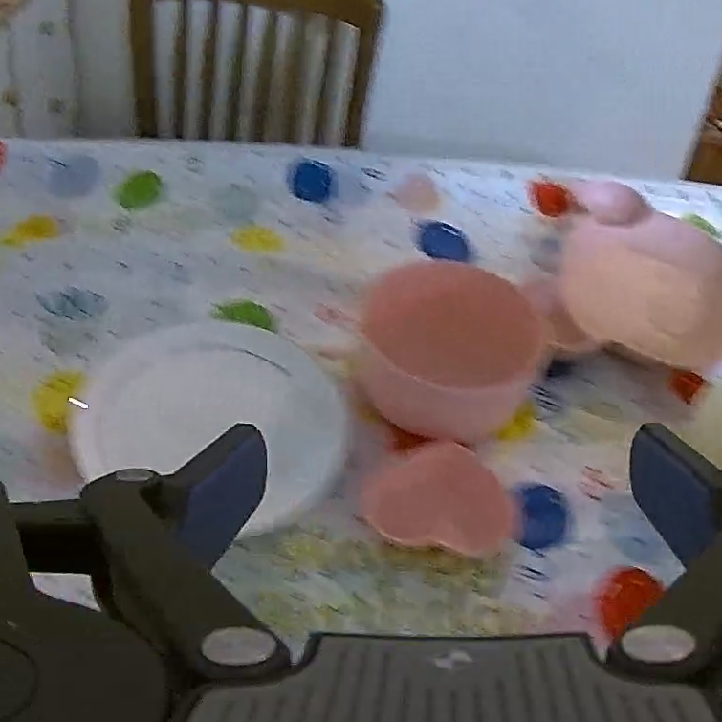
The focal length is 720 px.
### How wide does the pink mouse-shaped plate @ x=438, y=496 measure?
79mm

### Report the depth value at the pink bowl @ x=454, y=345.
442mm

### I'd like to know the distance between the pink bowl @ x=454, y=345 and the small white plate @ x=172, y=388.
174mm

